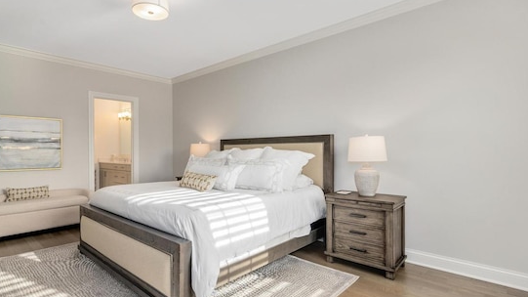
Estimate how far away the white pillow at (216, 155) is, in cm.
408.6
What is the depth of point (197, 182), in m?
3.199
